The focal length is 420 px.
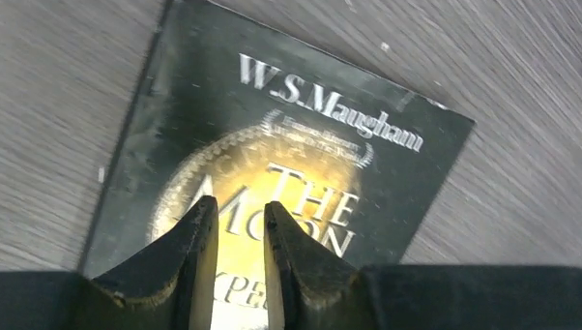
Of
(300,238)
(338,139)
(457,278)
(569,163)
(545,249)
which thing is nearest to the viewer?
(457,278)

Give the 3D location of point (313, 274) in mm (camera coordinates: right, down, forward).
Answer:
(4, 21, 82)

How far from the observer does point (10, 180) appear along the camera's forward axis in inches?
6.17

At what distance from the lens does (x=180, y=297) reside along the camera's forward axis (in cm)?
6.7

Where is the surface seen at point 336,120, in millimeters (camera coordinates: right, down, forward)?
(19, -19, 179)

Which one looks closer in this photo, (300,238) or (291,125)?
(300,238)

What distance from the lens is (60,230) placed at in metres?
0.17

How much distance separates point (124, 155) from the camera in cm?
15.3

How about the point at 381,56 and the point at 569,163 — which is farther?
the point at 569,163

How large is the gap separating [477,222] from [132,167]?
200 mm

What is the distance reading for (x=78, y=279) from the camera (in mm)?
33

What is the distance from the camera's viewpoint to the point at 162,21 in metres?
0.15

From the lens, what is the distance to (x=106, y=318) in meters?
0.04

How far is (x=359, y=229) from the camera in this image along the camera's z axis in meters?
0.20

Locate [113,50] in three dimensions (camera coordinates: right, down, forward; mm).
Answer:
(-69, -44, 154)

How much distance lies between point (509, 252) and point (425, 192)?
0.11 meters

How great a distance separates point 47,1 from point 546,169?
27.3 cm

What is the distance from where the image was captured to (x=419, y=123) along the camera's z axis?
0.19m

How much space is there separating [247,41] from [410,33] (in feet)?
0.28

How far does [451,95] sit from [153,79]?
147 mm

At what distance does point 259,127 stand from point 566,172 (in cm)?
20.5

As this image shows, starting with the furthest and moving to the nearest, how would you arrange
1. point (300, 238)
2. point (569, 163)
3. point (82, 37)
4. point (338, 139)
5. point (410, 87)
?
point (569, 163) > point (410, 87) > point (338, 139) > point (82, 37) > point (300, 238)

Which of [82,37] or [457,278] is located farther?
[82,37]
